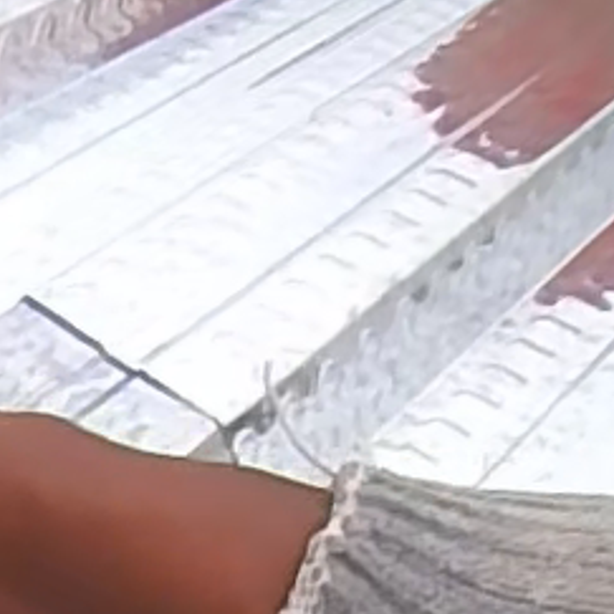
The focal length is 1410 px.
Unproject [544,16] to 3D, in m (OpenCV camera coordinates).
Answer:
(0.155, -0.190, 0.920)

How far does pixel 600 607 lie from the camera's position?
0.704 ft

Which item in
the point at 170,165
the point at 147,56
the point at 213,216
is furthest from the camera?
the point at 147,56

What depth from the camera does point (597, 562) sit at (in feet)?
0.72

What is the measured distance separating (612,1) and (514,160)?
0.671 ft

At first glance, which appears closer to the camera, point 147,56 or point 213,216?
point 213,216

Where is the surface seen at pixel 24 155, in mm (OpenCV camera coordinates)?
(-171, -92, 847)

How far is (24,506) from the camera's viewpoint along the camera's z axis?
9.06 inches

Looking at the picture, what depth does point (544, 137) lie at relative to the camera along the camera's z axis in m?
0.81

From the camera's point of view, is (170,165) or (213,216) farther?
(170,165)

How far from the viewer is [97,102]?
35.14 inches

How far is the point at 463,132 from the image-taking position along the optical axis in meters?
0.80

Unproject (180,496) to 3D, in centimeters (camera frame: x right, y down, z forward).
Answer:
(-2.1, 3.1, 23.2)

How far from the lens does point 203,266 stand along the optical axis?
70.9cm

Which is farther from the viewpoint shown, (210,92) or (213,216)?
(210,92)

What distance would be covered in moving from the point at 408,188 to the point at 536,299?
9.5 cm

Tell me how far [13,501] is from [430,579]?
6.9 cm

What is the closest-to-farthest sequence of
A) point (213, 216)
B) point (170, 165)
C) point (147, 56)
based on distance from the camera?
1. point (213, 216)
2. point (170, 165)
3. point (147, 56)

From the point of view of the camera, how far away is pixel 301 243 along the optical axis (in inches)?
28.34

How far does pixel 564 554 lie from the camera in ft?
0.73

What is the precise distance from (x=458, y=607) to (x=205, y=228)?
1.695ft

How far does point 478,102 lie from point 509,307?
145 mm

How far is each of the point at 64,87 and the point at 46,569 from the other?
27.03 inches
